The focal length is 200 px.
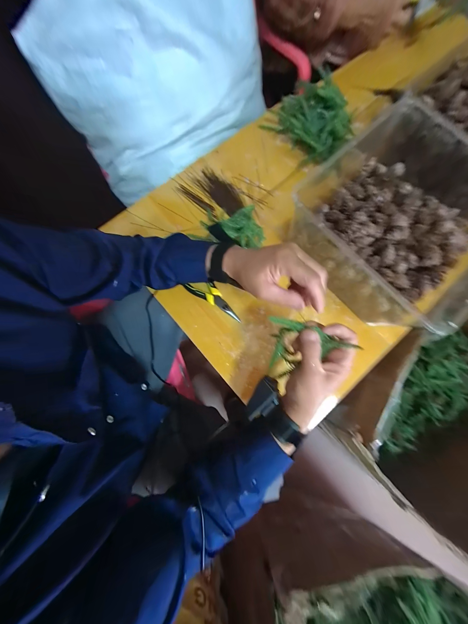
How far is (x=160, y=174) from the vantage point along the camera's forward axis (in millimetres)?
517

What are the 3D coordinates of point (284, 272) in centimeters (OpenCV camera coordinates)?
(6.1, -4.7, 24.5)

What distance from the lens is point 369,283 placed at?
0.346 metres

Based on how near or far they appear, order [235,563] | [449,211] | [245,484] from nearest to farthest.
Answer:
[245,484], [449,211], [235,563]

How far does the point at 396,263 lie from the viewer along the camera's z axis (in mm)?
366

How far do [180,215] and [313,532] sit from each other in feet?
2.683

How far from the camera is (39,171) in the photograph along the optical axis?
578mm

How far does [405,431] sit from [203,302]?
73.2 cm

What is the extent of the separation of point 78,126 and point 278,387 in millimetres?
691

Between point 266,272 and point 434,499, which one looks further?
point 434,499

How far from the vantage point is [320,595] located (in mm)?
346

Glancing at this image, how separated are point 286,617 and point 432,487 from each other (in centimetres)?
51.4

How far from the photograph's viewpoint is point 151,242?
1.105 feet

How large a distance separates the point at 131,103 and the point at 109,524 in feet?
2.205

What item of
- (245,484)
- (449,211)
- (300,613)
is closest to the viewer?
(245,484)

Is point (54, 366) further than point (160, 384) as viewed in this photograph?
No

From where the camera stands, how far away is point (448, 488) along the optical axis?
1.755ft

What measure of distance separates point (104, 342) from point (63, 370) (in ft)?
0.725

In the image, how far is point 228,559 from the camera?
0.501m

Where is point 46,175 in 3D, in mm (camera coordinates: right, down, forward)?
(-545, -397, 591)

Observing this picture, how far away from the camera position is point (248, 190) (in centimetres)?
46.5

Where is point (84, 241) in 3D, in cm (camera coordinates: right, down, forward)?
(-21.4, -10.1, 29.2)

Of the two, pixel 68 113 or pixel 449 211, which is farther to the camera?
pixel 68 113
